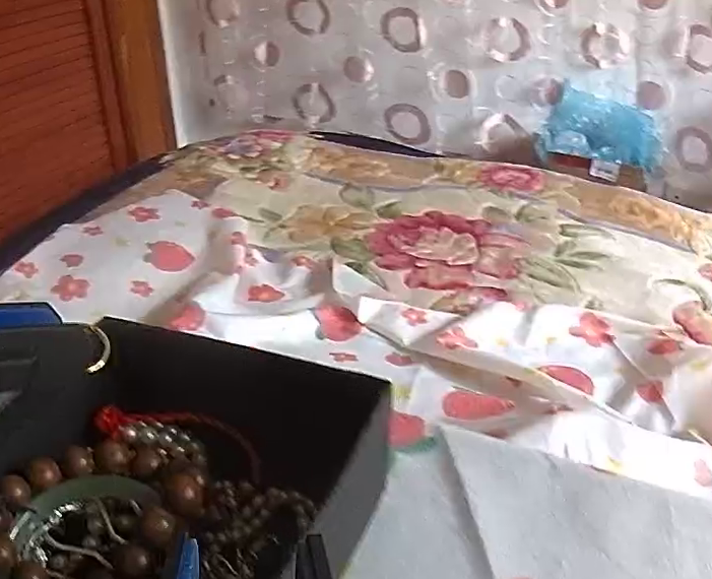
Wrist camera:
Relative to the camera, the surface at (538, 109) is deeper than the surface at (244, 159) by 58.9 cm.
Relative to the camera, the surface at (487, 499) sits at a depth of 23.7 cm.
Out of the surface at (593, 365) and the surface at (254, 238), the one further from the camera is the surface at (254, 238).
